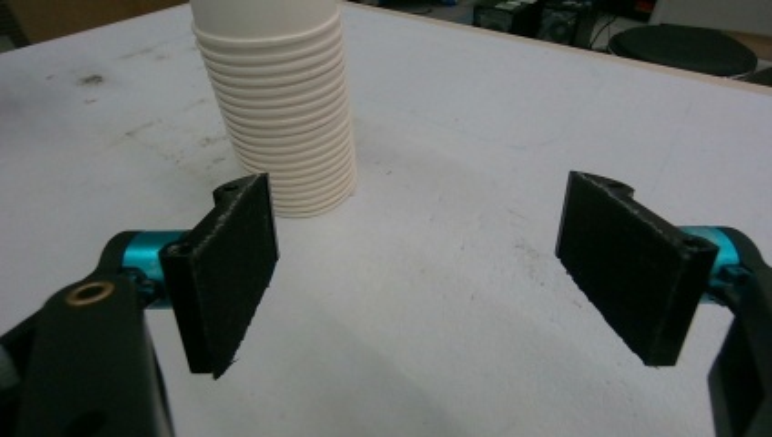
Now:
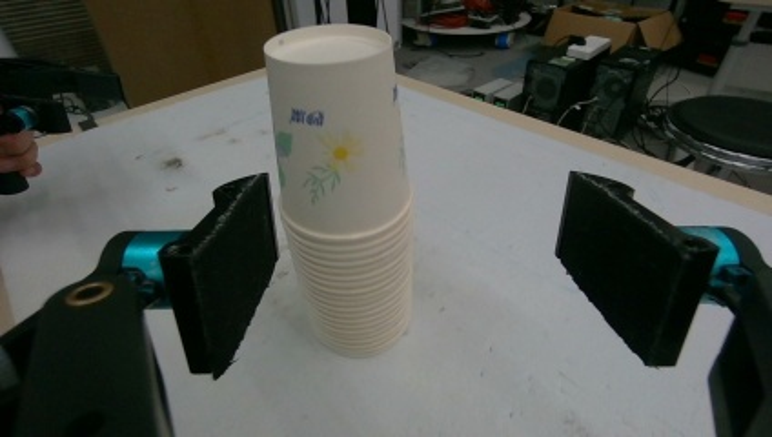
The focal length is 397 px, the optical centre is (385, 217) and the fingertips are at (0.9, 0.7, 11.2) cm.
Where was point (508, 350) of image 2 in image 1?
[458, 198]
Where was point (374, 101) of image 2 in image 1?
out of view
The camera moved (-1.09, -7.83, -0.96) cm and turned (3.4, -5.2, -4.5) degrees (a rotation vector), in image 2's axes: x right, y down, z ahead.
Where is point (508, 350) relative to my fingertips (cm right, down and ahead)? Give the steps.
Match in image 1: (458, 198)
Lens distortion: small
With the camera's turn undone = (458, 198) rotated by (-3.4, 5.2, 4.5) degrees = (496, 229)
Disparity in y = 229 - 350 = -121 px
Pixels from centre = 229 - 217 = 12 px
Depth = (focal length · move down - pixels from centre · move ahead) / disparity = (397 · (-7.83) - 12 · (-0.96)) / (-121) = (-3108.51 - (-11.52)) / (-121) = -3096.99 / (-121) = 25.6 cm
Right of the camera = (x - centre x) · depth / focal length = (508 - 385) · 25.6 / 397 = 7.9 cm
Down from the camera = (y - centre y) · depth / focal length = (350 - 217) · 25.6 / 397 = 8.6 cm
Offset = (right, down, depth) - fingertips = (7.9, 8.6, 25.6) - (0.9, 0.7, 11.2) = (7.0, 7.9, 14.4) cm
Would closing now pinch that exact spot? no
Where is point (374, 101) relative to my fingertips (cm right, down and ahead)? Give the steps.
Match in image 1: out of view, so can't triangulate
Estimated depth ≈ 15.8 cm
Right of the camera = (x - centre x) · depth / focal length = (374 - 385) · 15.8 / 397 = -0.4 cm
Down from the camera = (y - centre y) · depth / focal length = (101 - 217) · 15.8 / 397 = -4.6 cm
Offset = (right, down, depth) - fingertips = (-0.4, -4.6, 15.8) - (0.9, 0.7, 11.2) = (-1.3, -5.3, 4.6) cm
Would closing now pinch that exact spot? no
